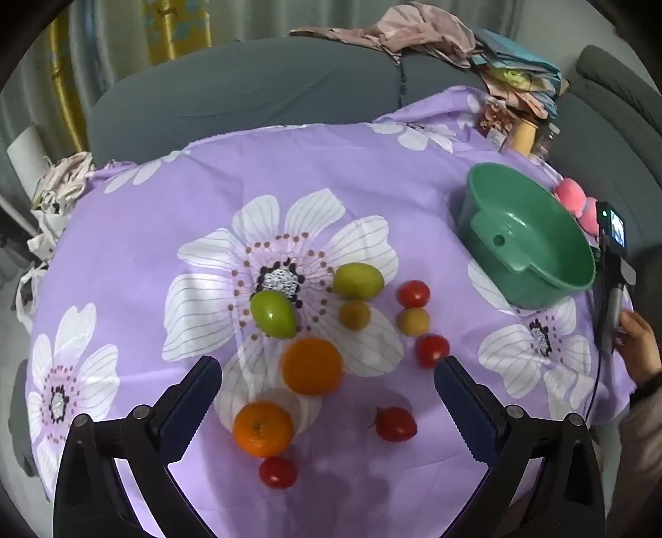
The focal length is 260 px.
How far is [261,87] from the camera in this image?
398 mm

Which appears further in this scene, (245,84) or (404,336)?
(245,84)

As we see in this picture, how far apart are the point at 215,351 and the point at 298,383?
0.074 meters

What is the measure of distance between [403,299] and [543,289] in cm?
14.3

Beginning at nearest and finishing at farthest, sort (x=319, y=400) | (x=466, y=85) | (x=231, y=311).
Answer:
(x=319, y=400), (x=231, y=311), (x=466, y=85)

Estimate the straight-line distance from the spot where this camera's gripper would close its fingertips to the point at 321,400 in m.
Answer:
0.082

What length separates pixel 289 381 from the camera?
6.71 inches

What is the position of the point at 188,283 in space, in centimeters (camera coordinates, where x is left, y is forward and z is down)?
(12.9, 20.6, -0.1)

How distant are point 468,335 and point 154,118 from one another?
660 millimetres

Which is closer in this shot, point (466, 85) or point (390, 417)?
point (390, 417)

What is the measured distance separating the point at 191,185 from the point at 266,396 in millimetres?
300

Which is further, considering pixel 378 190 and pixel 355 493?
pixel 378 190

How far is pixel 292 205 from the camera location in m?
0.274

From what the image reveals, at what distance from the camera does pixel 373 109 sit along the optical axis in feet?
1.604

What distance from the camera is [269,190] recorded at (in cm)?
29.8

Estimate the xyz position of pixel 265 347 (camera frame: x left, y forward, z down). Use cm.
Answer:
(5.5, 21.0, 5.5)

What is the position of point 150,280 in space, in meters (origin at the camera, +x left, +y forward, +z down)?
(0.195, 0.228, -0.004)

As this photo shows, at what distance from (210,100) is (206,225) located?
0.352 m

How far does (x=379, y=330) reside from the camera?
8.84 inches

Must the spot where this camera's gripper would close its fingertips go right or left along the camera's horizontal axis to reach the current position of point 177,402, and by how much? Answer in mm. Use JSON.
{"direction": "left", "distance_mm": 51}

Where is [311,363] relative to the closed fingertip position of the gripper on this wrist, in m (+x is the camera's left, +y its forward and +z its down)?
(0.013, 0.039, 0.021)

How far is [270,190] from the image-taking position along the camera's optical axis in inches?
11.78

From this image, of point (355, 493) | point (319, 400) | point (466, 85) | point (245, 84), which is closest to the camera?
point (355, 493)

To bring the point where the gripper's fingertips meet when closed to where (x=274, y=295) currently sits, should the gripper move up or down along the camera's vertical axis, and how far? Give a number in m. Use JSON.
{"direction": "up", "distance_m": 0.025}

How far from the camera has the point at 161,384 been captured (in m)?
0.162

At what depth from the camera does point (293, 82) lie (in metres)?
0.406

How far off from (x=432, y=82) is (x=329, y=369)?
657mm
